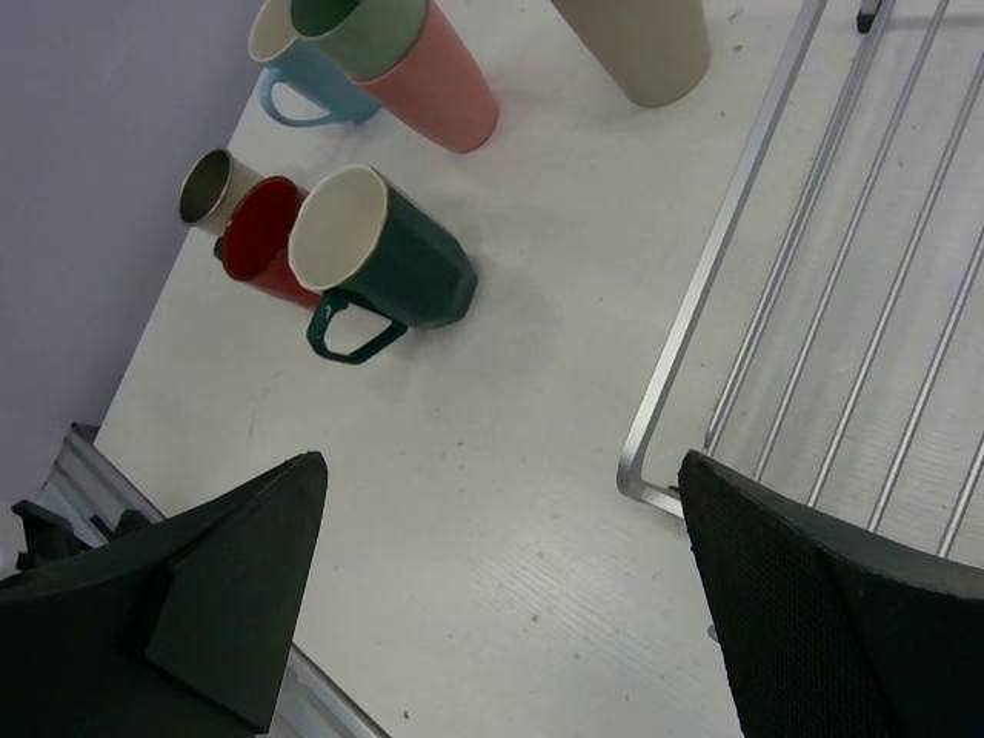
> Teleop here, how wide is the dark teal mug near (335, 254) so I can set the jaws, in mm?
96 millimeters
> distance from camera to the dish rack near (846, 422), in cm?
The depth is 29.3 centimeters.
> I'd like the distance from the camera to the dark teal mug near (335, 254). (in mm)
It's about 394 millimeters away.
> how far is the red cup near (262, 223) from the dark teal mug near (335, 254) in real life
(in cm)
approx 13.6 centimeters
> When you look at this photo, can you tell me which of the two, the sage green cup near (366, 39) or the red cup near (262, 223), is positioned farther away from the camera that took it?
Farther: the red cup
